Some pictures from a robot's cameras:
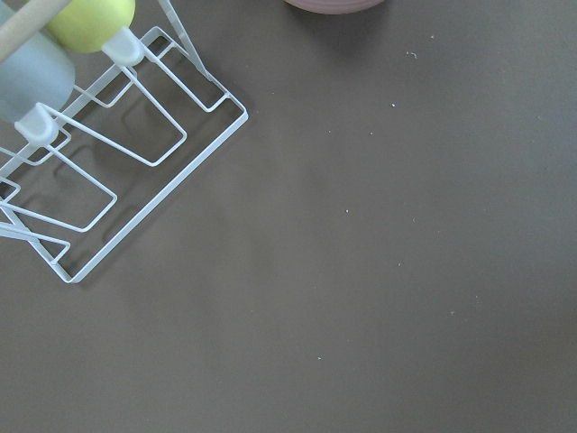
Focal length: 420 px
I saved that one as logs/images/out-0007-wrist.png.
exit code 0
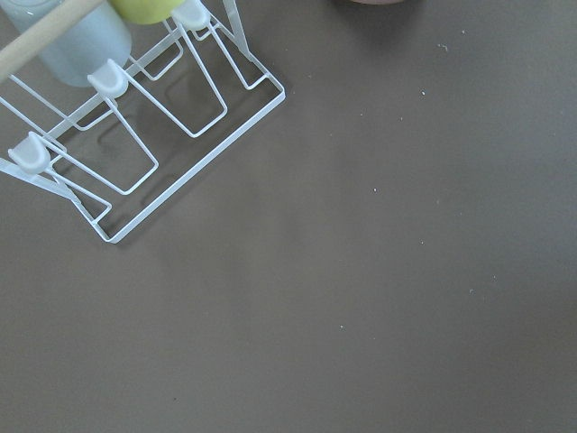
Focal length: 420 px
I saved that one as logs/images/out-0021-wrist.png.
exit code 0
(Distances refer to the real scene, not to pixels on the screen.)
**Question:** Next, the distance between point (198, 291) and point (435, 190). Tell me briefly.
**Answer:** 244 millimetres

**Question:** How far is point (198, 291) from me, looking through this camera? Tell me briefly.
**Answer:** About 396 millimetres from the camera.

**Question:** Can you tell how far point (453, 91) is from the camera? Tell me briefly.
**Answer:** Approximately 416 millimetres.

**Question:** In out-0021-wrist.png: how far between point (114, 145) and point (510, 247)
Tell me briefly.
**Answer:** Estimated: 397 millimetres.

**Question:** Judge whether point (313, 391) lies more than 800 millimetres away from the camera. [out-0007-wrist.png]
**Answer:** No

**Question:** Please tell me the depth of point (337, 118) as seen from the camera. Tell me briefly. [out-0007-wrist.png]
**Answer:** Roughly 433 millimetres from the viewpoint.

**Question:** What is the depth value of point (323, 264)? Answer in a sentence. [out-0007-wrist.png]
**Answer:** I'd estimate 405 millimetres.

